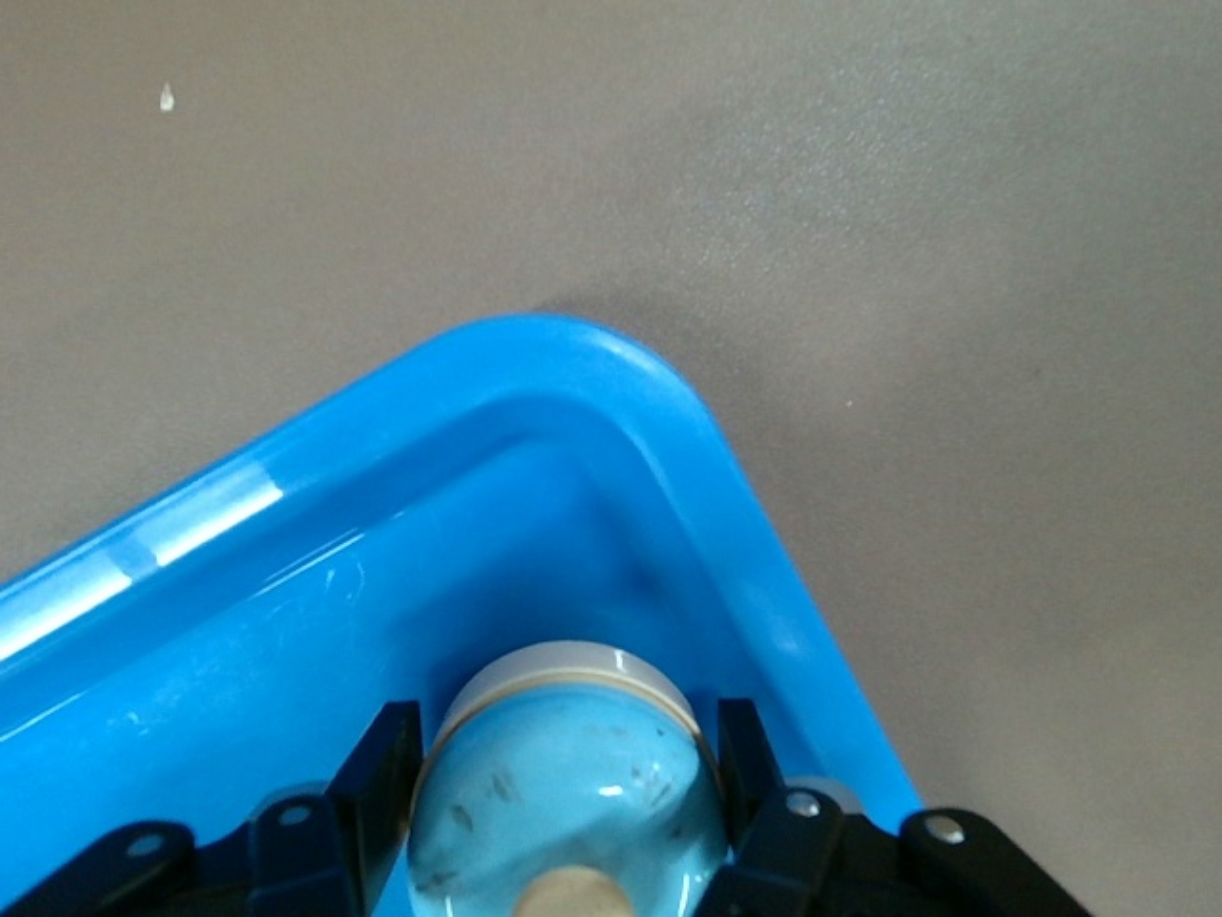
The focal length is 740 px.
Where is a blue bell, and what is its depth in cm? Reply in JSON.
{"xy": [569, 784], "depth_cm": 12.4}
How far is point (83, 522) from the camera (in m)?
0.158
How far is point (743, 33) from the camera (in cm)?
15.2
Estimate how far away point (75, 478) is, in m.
0.157
